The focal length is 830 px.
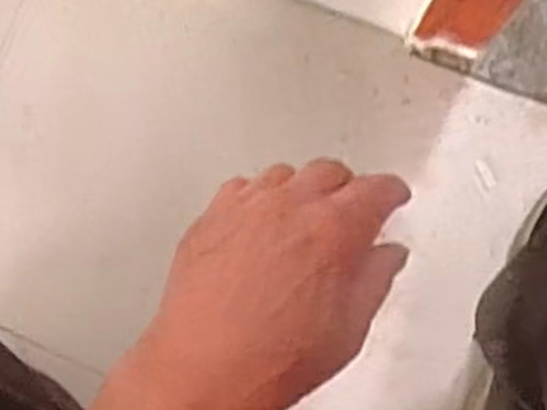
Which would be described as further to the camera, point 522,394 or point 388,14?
point 388,14

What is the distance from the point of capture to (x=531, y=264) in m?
0.636

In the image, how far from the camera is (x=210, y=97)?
796 millimetres

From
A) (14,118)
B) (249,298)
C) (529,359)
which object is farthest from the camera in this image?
(14,118)

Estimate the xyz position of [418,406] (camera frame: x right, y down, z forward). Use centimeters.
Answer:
(12.5, 18.0, 76.2)

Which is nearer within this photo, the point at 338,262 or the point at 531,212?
the point at 338,262

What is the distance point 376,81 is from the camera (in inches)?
31.24

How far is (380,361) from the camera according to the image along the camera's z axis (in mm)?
777

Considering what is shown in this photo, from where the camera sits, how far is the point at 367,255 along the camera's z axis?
33.6cm

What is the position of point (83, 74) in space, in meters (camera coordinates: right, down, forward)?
(-0.182, -0.125, 0.784)

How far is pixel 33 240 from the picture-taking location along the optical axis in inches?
30.28

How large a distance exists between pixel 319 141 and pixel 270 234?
0.483 m

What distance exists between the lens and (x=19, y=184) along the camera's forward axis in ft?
2.548

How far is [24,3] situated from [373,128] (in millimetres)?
353

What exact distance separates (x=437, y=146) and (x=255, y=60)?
0.183 metres

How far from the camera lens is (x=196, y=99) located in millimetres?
795

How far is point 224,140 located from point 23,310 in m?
0.249

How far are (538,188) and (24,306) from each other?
475mm

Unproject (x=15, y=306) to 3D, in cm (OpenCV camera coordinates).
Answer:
(-24.2, 9.5, 75.3)

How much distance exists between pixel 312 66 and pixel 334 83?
2.5cm

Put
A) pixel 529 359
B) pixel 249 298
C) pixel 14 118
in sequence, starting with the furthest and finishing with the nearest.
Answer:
pixel 14 118
pixel 529 359
pixel 249 298

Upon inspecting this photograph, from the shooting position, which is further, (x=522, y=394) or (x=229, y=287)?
(x=522, y=394)

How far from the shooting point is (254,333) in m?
0.299
